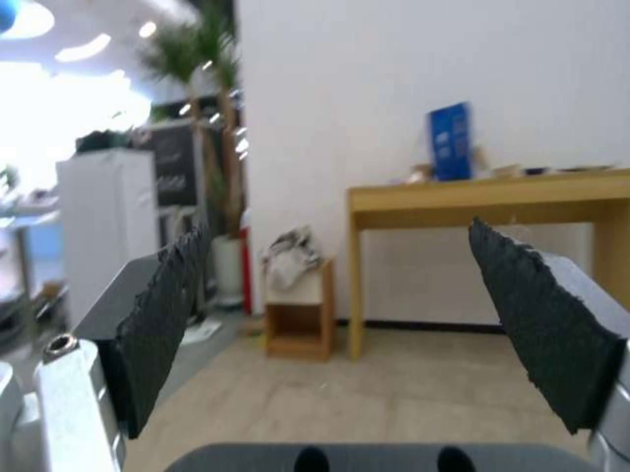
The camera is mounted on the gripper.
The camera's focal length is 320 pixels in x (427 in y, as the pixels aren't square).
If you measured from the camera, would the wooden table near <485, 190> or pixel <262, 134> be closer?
The wooden table near <485, 190> is nearer the lens.
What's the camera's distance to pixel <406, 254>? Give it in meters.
Pixel <406, 254> sits about 2.203 meters away.
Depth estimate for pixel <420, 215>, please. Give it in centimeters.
I'd estimate 204.7 centimeters.
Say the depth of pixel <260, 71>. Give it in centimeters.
Roughly 240.0 centimeters.
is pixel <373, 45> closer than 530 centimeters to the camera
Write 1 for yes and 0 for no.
1
